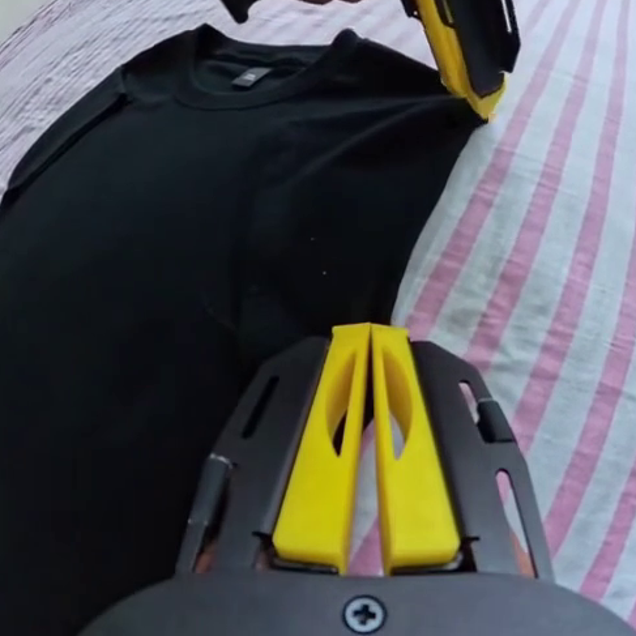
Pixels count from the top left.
Looking at this photo, is the point at <217, 344> or the point at <192, 75> farther from where the picture was taken?
the point at <192, 75>
How far is the point at <383, 208> from me, looking through this camera? Round it.
28cm
How do the point at <281, 196> and the point at <402, 286> compare, which is closer to the camera?
the point at <402, 286>
how far away is the point at <268, 107> from the camera in this shot
Round it.
37cm
Camera distance of the point at <312, 166>? Round it.
31cm
